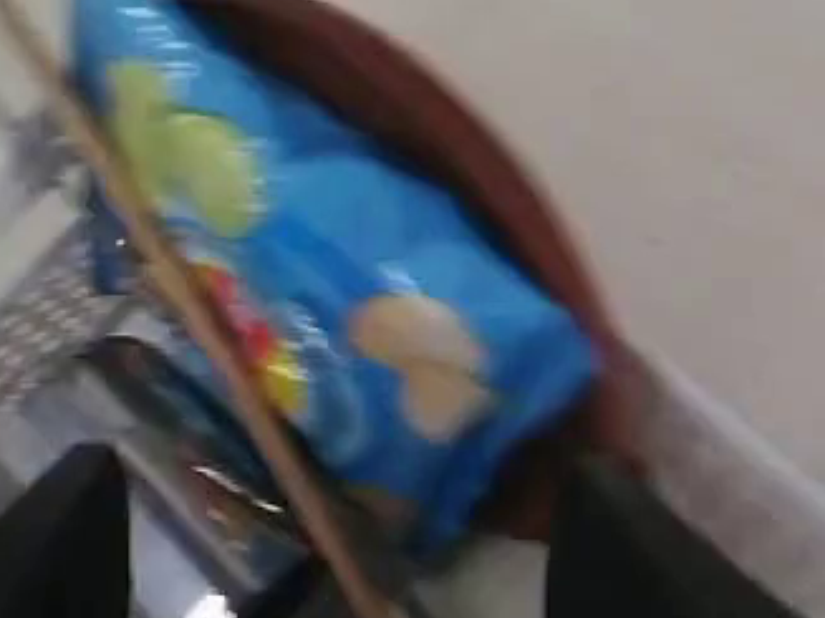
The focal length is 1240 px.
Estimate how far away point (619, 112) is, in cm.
36.0
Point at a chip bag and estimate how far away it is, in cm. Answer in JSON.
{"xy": [399, 341], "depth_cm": 24.1}
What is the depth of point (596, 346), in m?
0.221
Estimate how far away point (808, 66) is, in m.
0.352
